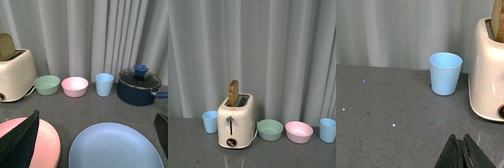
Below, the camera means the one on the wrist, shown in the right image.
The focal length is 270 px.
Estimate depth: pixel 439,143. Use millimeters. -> The depth is 500 millimeters.
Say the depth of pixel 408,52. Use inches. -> The camera is 29.5 inches from pixel 408,52.
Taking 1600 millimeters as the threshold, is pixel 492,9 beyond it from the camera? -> no
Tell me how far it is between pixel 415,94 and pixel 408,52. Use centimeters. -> My estimate is 15.6 centimeters.
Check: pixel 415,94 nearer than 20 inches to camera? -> no
